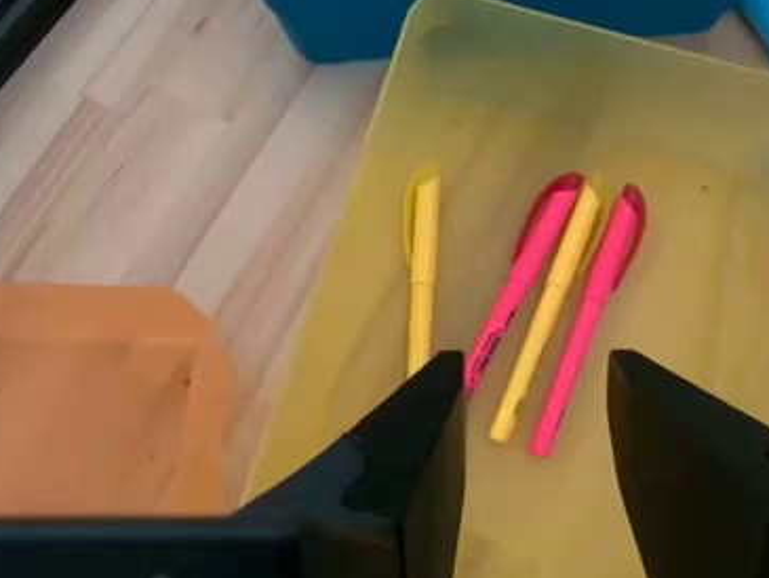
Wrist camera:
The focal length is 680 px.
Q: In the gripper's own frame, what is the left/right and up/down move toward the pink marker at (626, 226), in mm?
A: Right by 60 millimetres, then down by 38 millimetres
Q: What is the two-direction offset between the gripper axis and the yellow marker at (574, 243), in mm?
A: Right by 34 millimetres, then down by 44 millimetres
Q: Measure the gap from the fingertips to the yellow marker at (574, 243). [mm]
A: 219 millimetres
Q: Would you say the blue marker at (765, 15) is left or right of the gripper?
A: Right
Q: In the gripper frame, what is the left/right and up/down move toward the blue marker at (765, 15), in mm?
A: Right by 146 millimetres, then up by 58 millimetres
